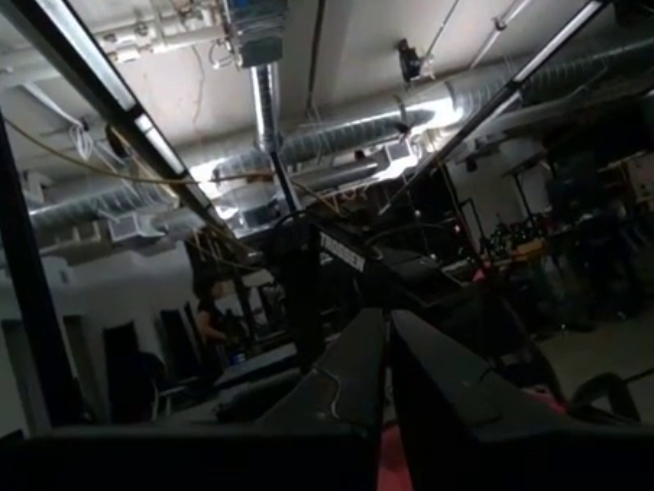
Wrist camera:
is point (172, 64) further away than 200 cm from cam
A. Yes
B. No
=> A
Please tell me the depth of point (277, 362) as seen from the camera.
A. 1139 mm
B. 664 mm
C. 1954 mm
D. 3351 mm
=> A
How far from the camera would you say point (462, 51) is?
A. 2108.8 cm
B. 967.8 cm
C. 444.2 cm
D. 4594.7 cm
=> C
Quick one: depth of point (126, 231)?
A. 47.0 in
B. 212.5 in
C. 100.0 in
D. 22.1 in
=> B
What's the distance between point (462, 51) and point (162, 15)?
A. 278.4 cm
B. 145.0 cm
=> A
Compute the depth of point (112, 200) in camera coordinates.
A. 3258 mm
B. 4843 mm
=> B
